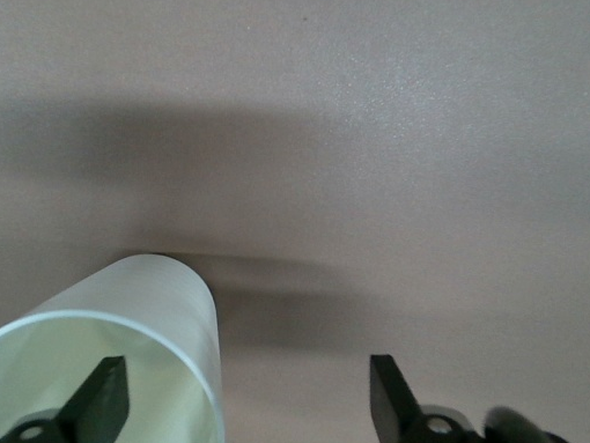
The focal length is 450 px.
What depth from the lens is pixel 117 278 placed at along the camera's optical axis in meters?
0.15

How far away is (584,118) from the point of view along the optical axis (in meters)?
0.19

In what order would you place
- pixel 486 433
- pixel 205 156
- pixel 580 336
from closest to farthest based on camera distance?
1. pixel 486 433
2. pixel 205 156
3. pixel 580 336

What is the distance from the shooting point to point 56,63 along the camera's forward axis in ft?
0.57

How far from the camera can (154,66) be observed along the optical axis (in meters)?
0.17

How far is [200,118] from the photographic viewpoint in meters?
0.18

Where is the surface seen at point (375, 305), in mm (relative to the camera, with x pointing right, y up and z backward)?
(35, -37, -200)

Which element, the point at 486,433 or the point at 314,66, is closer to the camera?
the point at 486,433

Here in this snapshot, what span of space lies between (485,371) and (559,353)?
0.03 m

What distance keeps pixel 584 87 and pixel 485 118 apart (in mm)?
42

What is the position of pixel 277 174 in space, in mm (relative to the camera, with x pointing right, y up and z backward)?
(-8, 20, -186)

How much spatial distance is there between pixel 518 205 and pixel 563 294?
0.05 meters

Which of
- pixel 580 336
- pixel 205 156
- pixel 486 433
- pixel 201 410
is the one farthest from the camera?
pixel 580 336

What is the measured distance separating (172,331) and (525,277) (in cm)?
15.5

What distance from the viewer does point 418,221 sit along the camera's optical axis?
0.19 meters

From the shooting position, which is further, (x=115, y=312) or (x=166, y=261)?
(x=166, y=261)

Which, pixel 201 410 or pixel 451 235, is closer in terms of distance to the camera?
pixel 201 410

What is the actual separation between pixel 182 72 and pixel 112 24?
0.107 feet

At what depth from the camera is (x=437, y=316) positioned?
0.20 m

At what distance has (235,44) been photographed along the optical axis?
17.4 cm

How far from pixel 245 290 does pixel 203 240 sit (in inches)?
1.15

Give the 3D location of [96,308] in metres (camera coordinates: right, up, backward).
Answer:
(-0.052, -0.023, -0.116)

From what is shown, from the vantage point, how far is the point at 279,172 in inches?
7.32
